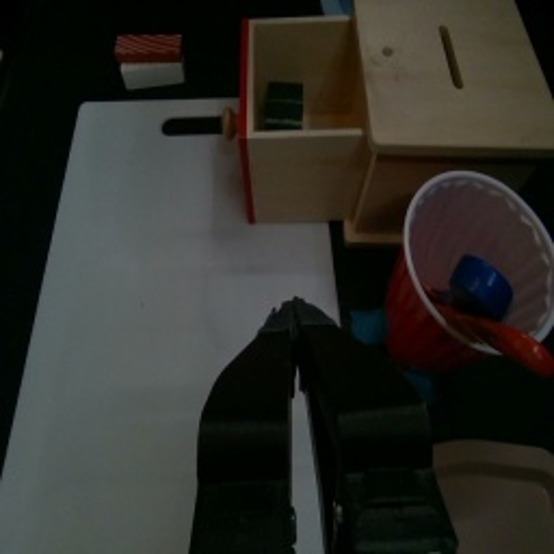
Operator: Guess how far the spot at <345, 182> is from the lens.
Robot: It's roughly 28.8 centimeters from the lens.
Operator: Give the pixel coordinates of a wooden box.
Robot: <301, 137>
